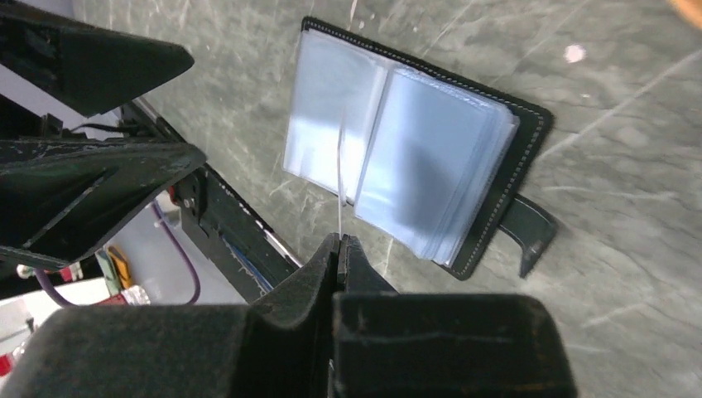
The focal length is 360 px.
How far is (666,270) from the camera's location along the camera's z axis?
0.144 metres

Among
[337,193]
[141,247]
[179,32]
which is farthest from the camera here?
[141,247]

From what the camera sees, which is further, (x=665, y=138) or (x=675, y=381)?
(x=675, y=381)

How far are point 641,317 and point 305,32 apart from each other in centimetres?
22.8

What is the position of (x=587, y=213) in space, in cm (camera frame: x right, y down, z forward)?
(10.1, 0.7, 15.7)

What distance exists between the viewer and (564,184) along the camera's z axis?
0.159 metres

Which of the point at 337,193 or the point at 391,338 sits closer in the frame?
the point at 391,338

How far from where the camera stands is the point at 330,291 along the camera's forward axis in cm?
8.7

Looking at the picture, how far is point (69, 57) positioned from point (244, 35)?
12.3 centimetres

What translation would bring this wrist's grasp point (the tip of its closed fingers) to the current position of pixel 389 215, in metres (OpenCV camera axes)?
(0.025, -0.008, 0.068)

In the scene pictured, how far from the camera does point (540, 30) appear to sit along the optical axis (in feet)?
0.486

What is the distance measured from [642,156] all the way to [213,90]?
0.318 meters

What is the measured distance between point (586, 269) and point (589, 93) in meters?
0.079

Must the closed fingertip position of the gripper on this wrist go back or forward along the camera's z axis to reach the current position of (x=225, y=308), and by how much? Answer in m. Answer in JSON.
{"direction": "back", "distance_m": 0.116}

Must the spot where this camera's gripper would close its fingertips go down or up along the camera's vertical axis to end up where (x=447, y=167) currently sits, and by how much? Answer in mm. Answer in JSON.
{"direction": "up", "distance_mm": 34}

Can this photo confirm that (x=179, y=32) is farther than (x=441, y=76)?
Yes

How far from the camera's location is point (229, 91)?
1.021 ft

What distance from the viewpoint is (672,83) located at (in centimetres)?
12.7

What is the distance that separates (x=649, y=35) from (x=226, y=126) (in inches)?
12.02

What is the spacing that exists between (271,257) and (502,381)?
0.335 metres

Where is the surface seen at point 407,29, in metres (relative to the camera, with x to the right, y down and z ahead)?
(0.026, -0.087, 0.187)

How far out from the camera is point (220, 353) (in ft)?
0.100

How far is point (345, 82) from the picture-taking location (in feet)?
0.696

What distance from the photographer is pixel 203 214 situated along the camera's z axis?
0.411 meters

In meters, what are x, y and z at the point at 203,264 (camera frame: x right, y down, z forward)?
(-0.199, 0.087, 0.463)

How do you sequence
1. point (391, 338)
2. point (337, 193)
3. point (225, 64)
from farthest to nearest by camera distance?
1. point (225, 64)
2. point (337, 193)
3. point (391, 338)

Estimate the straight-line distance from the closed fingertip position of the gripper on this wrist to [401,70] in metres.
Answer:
0.094
